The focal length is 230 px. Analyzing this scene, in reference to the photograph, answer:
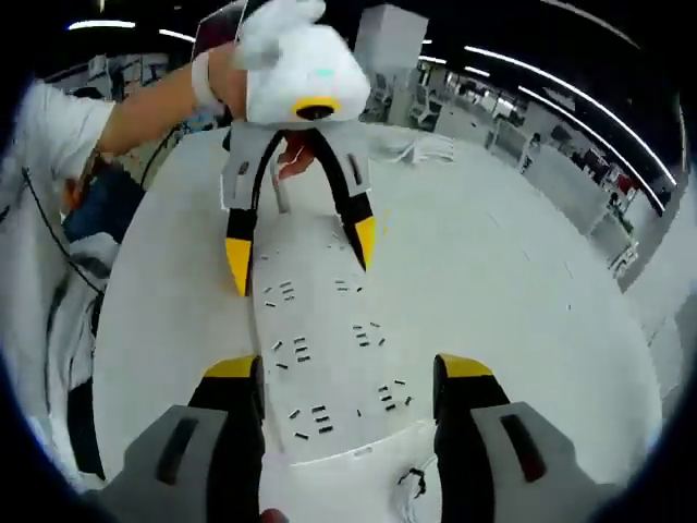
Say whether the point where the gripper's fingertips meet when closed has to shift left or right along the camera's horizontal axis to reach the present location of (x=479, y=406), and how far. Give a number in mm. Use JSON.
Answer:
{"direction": "right", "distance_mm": 33}

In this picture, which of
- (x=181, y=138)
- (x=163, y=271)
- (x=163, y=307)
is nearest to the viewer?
(x=163, y=307)

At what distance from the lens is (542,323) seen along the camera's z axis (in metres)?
0.21

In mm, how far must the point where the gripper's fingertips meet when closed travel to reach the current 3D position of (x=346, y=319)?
44

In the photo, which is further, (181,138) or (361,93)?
(181,138)

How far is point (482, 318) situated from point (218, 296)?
25.5cm

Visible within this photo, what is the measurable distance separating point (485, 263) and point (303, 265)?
0.752 ft

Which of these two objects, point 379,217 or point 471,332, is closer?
point 471,332

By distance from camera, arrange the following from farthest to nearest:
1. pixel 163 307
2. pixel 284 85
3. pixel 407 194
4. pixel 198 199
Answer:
pixel 407 194
pixel 198 199
pixel 163 307
pixel 284 85

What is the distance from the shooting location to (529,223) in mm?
388

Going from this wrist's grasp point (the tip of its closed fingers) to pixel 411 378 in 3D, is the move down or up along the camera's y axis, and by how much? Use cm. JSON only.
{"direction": "down", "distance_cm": 3.6}

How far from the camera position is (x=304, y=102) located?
90 mm

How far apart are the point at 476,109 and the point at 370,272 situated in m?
4.93

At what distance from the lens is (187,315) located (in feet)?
0.51

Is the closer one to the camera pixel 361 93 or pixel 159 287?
pixel 361 93

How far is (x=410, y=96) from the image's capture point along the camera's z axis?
9.304 feet

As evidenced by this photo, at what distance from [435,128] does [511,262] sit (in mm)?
3078

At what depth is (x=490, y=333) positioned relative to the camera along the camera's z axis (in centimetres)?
19.3

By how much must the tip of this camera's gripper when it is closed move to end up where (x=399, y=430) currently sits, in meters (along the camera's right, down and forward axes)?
(0.024, 0.064, -0.002)

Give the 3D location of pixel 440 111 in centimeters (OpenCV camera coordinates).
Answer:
(121.2, -196.5, 241.8)

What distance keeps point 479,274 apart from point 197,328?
0.30 metres

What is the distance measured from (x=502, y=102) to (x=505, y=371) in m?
5.32

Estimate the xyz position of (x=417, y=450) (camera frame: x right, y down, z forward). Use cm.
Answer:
(4.8, 13.4, 11.5)

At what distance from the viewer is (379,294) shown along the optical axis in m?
0.21

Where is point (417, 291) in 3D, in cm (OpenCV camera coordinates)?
(6.7, 3.1, 21.6)

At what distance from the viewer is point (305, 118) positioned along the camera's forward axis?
0.10m

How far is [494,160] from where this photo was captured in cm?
70.8
